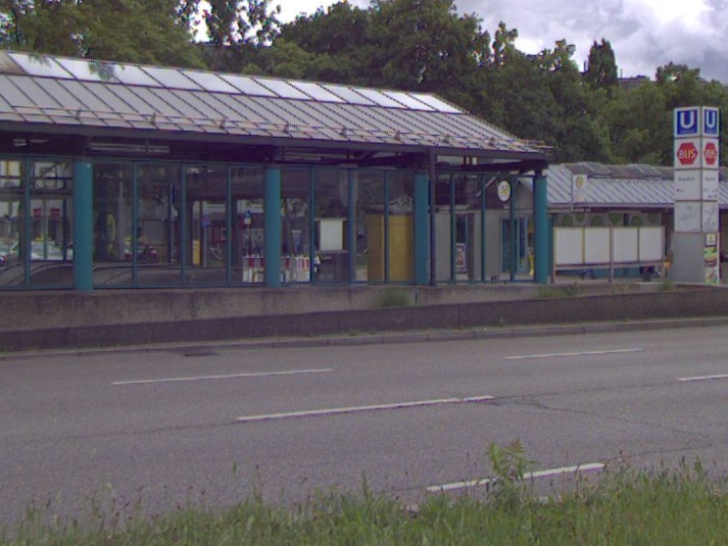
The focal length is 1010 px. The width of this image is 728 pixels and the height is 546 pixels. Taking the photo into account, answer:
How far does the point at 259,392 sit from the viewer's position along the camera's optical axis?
393 inches

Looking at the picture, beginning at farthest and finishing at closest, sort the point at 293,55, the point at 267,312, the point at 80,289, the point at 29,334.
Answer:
the point at 293,55
the point at 267,312
the point at 80,289
the point at 29,334

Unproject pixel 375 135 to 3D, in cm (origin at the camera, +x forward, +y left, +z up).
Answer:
(1914, -20, 254)

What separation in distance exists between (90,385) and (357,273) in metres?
9.04

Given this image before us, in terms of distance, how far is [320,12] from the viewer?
65.3 meters

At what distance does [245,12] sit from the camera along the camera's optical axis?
210ft

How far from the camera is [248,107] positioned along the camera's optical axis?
18.4 meters

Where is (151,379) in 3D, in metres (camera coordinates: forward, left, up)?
(10.83, 2.31, -1.10)

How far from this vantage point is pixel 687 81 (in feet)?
250

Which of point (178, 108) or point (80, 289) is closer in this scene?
point (80, 289)

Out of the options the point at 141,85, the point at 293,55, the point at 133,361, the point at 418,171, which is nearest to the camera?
the point at 133,361

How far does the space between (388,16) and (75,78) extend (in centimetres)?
4310

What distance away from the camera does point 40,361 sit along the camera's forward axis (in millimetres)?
12206

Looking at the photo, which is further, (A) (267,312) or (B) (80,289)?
(A) (267,312)

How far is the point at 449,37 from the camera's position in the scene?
57.5 m

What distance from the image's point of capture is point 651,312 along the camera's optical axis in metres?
21.4

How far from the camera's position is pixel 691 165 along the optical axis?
24940mm

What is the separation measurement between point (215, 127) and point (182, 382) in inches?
277

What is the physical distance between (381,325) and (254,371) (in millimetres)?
6028

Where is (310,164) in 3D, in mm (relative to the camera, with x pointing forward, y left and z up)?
(18921, 1031, 1973)

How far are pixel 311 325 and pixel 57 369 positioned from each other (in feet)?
19.7

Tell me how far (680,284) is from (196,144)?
1098 centimetres
